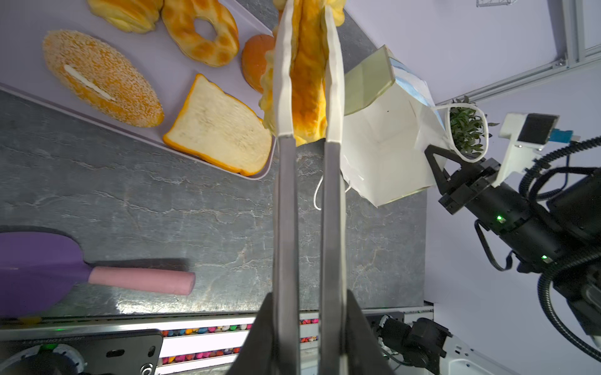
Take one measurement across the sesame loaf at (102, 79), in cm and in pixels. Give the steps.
Physical span: about 6.0 cm
Edges: (86, 102), (121, 54)
Apparent span = sqrt((121 - 86)^2 + (102 - 54)^2) = 59 px
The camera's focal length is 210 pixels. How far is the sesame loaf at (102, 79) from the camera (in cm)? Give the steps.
Depth = focal length * physical span / apparent span = 210 * 6.0 / 59 = 21.4 cm
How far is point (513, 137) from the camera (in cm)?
26.0
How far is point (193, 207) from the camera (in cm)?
30.4
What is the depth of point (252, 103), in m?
0.370
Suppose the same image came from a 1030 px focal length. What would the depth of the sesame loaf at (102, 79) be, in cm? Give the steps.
Depth = focal length * physical span / apparent span = 1030 * 6.0 / 59 = 104.7 cm
